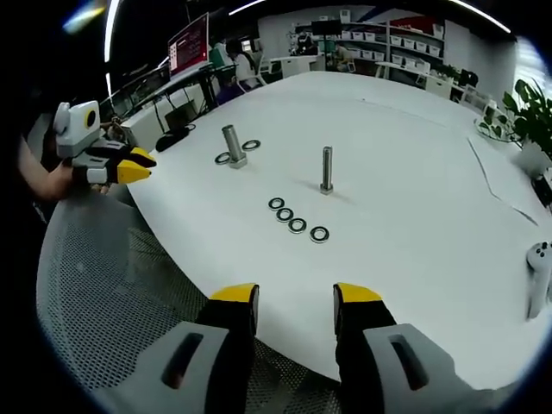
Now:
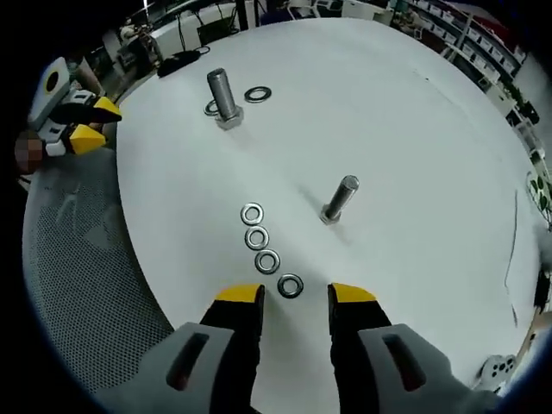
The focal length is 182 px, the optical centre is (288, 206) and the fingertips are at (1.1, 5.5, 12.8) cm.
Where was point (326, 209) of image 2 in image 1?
[322, 185]
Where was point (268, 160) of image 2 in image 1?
[275, 175]
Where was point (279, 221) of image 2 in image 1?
[295, 201]
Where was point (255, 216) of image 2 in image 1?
[278, 203]
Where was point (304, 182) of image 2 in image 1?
[302, 178]
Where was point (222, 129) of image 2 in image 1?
[234, 169]
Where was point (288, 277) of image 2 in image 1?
[316, 227]
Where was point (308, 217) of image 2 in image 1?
[312, 195]
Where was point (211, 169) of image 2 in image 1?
[236, 190]
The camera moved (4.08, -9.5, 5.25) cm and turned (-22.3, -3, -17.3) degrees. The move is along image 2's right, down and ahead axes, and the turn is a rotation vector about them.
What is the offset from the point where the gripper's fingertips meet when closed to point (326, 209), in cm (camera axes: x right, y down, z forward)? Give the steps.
In image 1: (322, 185)
Lens distortion: small
Corrected for the turn = (322, 185) rotated by (22.3, 3, 17.3) degrees = (354, 121)
Disparity in y = 121 - 209 = -88 px
Pixels from centre = 121 - 206 = -85 px
Depth = (focal length * move down - pixels from centre * move ahead) / disparity = (182 * (-9.5) - (-85) * 5.25) / (-88) = (-1729 - (-446.25)) / (-88) = -1282.75 / (-88) = 14.6 cm
Right of the camera = (x - centre x) * depth / focal length = (326 - 288) * 14.6 / 182 = 3.0 cm
Down from the camera = (y - centre y) * depth / focal length = (209 - 206) * 14.6 / 182 = 0.2 cm
From the fingertips = (right, down, depth) - fingertips = (3.0, 0.2, 14.6) - (1.1, 5.5, 12.8) = (1.9, -5.3, 1.8) cm
Would closing now pinch that exact spot? no
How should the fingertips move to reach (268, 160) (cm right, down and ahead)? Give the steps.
In image 1: (275, 175)
Lens distortion: small
Corrected for the turn = (275, 175) rotated by (22.3, 3, 17.3) degrees = (307, 92)
Disparity in y = 92 - 160 = -68 px
Pixels from centre = 92 - 206 = -114 px
Depth = (focal length * move down - pixels from centre * move ahead) / disparity = (182 * (-9.5) - (-114) * 5.25) / (-68) = (-1729 - (-598.5)) / (-68) = -1130.5 / (-68) = 16.6 cm
Right of the camera = (x - centre x) * depth / focal length = (268 - 288) * 16.6 / 182 = -1.8 cm
Down from the camera = (y - centre y) * depth / focal length = (160 - 206) * 16.6 / 182 = -4.2 cm
From the fingertips = (right, down, depth) - fingertips = (-1.8, -4.2, 16.6) - (1.1, 5.5, 12.8) = (-2.9, -9.7, 3.8) cm
Would closing now pinch that exact spot? no
